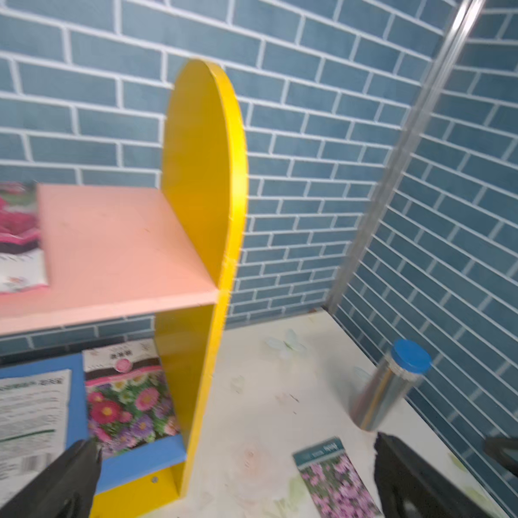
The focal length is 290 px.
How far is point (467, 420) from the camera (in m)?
0.64
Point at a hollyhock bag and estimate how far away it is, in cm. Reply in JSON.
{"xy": [127, 393], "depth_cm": 43.0}
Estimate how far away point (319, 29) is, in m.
0.48
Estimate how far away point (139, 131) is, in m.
0.46
